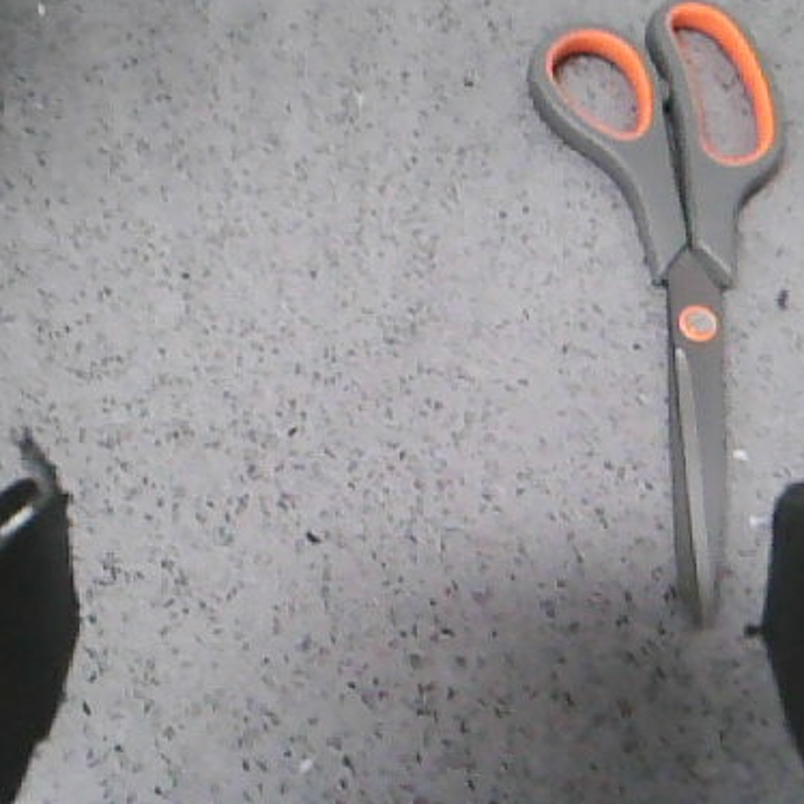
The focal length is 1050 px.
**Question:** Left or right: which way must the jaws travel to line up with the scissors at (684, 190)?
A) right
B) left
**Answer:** A) right

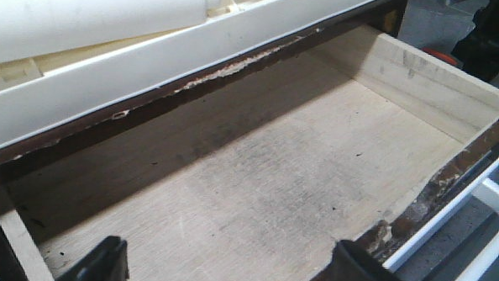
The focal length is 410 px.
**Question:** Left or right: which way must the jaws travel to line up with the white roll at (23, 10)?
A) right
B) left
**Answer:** B) left

